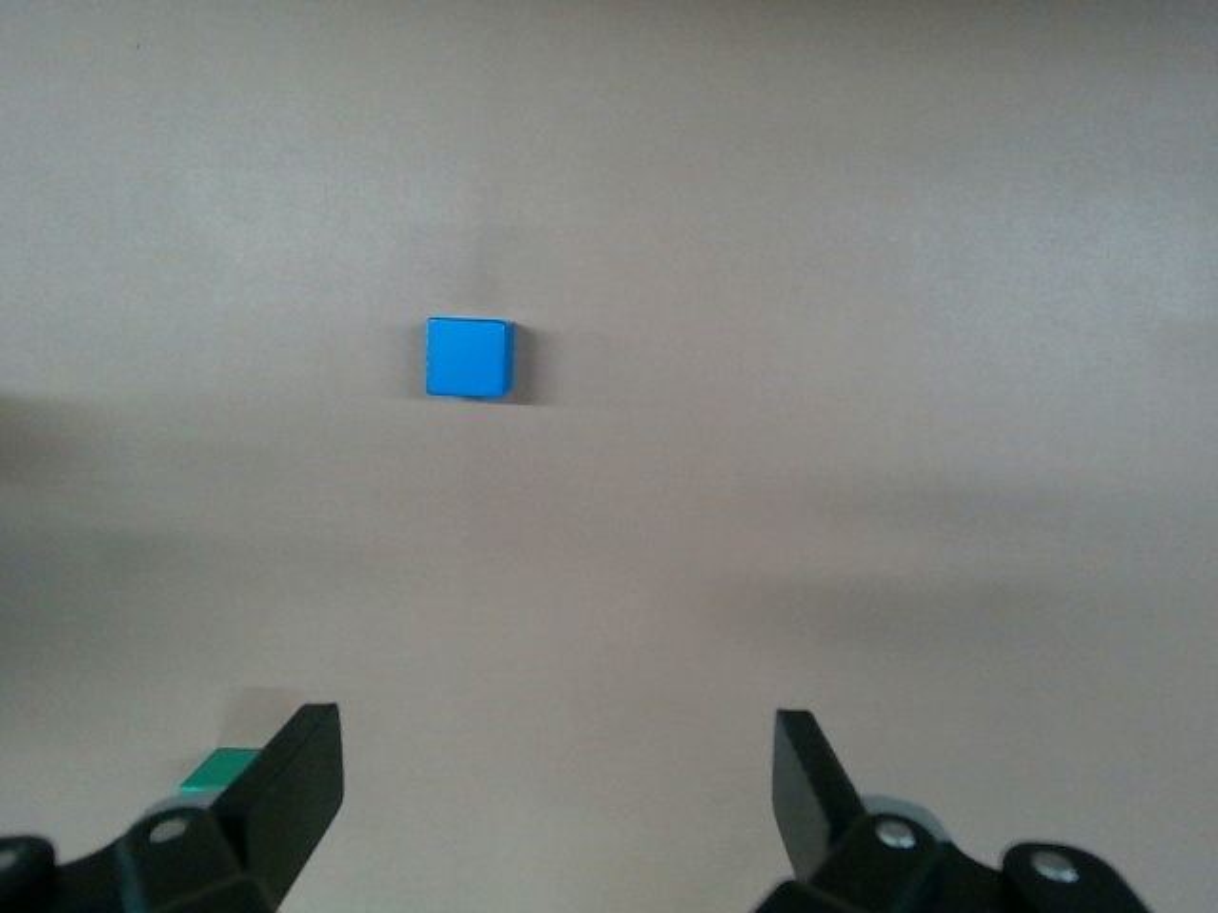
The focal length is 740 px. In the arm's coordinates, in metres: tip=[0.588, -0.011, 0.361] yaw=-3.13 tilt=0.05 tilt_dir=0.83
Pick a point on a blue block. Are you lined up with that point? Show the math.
Blue block: pixel (471, 350)
Going straight down, the gripper lands at: (611, 465)
Error right in the image ≈ -0.084 m
Error up in the image ≈ 0.082 m
Image right, in the arm's axes = (cos(yaw), sin(yaw)) = (cos(-3.13), sin(-3.13)) = (-1.000, -0.012)
Image up, in the arm's axes = (-sin(yaw), cos(yaw)) = (0.012, -1.000)
Move = error right · image right + error up · image up = -0.084 · (-1.000, -0.012) + 0.082 · (0.012, -1.000) = (0.085, -0.081) m
New position = tip + move = (0.588, -0.011) + (0.085, -0.081) = (0.673, -0.092) m
Distance to move = √(0.085² + (-0.081)²) = 0.117 m
Lined up (within 0.02 m)? 0.117 ≥ 0.02, so no
